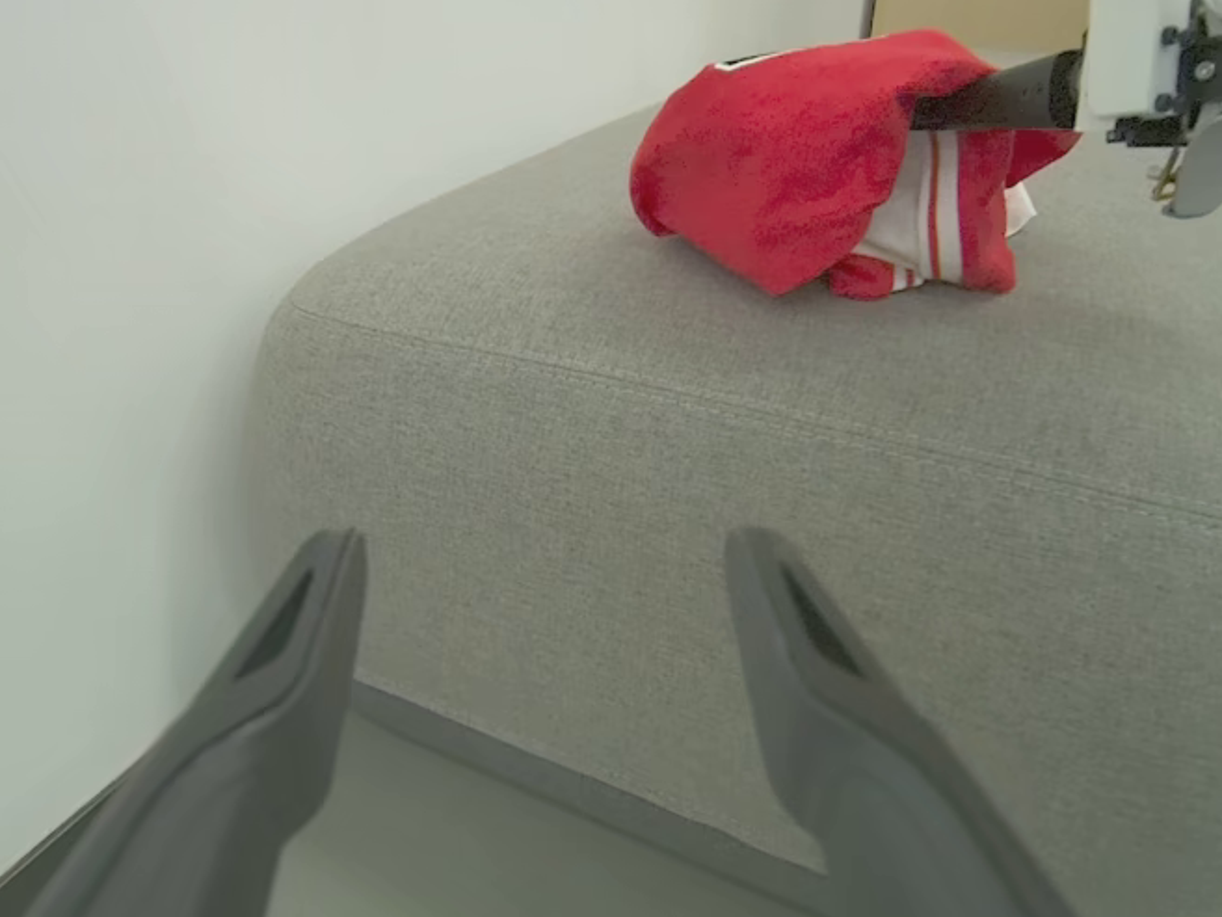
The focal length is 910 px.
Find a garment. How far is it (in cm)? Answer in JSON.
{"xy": [780, 153], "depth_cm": 38.0}
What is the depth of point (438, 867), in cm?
54.6
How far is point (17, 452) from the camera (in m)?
0.440
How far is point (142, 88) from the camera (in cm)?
44.5
